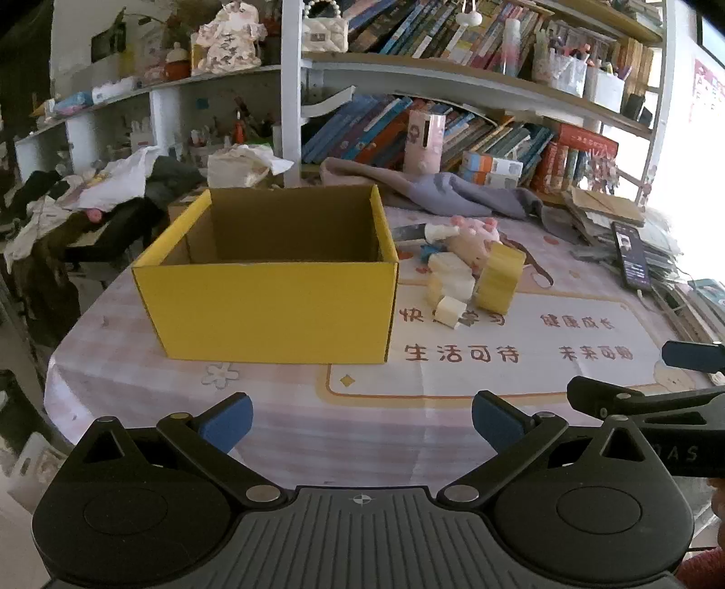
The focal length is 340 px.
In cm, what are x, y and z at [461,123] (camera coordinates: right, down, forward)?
(23.7, -46.0, 70.6)

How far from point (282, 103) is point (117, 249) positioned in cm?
46.9

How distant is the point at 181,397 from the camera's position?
0.287 m

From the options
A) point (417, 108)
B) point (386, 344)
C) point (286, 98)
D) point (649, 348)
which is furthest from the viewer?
point (417, 108)

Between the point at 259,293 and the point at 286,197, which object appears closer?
the point at 259,293

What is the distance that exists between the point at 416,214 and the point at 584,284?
1.169ft

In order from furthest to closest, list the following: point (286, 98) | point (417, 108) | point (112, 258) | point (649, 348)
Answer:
point (417, 108) → point (286, 98) → point (112, 258) → point (649, 348)

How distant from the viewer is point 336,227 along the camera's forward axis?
45.6cm

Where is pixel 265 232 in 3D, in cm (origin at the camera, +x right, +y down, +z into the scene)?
(-14.0, -11.4, 45.5)

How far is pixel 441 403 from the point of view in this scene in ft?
0.997

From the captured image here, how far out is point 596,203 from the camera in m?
0.606

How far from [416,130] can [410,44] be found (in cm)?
23.0

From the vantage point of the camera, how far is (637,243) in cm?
52.8

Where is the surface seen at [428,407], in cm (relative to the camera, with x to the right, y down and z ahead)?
(6.0, 8.7, 30.1)

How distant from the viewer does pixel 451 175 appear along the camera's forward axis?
0.671m

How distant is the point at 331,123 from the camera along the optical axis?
2.392 ft

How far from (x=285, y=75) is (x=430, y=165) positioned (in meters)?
0.385

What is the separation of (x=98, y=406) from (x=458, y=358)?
43.8 cm

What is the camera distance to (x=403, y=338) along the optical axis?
37.3cm

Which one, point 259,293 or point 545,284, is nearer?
point 259,293

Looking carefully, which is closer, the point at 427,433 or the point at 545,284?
the point at 427,433

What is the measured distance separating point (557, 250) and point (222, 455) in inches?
27.26

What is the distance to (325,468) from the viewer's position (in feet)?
1.055
